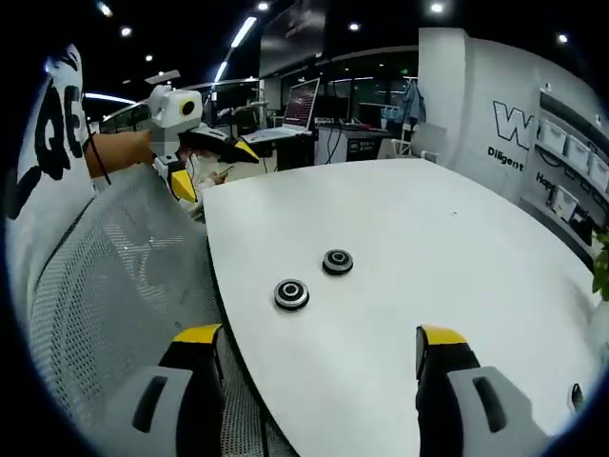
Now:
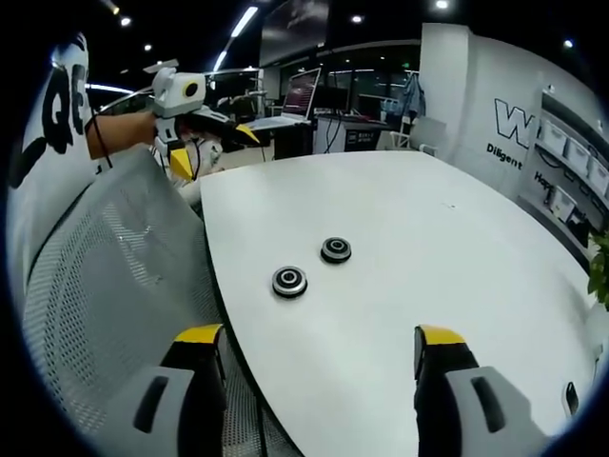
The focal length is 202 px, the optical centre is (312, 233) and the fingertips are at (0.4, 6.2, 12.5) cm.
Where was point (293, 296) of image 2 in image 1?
[295, 308]
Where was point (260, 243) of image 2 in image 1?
[262, 256]
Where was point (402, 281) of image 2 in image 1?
[403, 289]
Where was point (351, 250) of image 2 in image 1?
[353, 262]
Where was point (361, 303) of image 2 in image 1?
[362, 312]
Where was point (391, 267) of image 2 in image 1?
[391, 275]
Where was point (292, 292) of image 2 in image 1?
[294, 305]
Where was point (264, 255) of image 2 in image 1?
[266, 267]
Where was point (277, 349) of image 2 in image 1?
[280, 359]
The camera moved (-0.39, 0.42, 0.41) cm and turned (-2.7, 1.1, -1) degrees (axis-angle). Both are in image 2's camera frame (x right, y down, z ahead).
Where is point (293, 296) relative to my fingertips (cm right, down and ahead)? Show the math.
In image 1: (295, 308)
Lens distortion: small
Corrected for the turn = (295, 308) rotated by (2.7, -1.1, 1) degrees = (290, 297)
Parallax in x = 290 - 293 = -3 px, too small to triangulate
Depth by eye ≈ 23.3 cm
Right of the camera ≈ -2.3 cm
Down from the camera ≈ 7.6 cm
Offset = (right, down, depth) - fingertips = (-2.3, 7.6, 23.3) - (0.4, 6.2, 12.5) = (-2.7, 1.4, 10.8) cm
Would the fingertips close on that exact spot? no
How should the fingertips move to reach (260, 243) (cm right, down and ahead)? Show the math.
In image 1: (262, 256)
Lens distortion: small
Corrected for the turn = (262, 256) rotated by (2.7, -1.1, 1) degrees = (258, 246)
Parallax in y = 246 - 243 = 3 px, too small to triangulate
Depth by eye ≈ 31.6 cm
Right of the camera ≈ -8.5 cm
Down from the camera ≈ 1.6 cm
Offset = (right, down, depth) - fingertips = (-8.5, 1.6, 31.6) - (0.4, 6.2, 12.5) = (-8.9, -4.6, 19.1) cm
Would the fingertips close on that exact spot? no
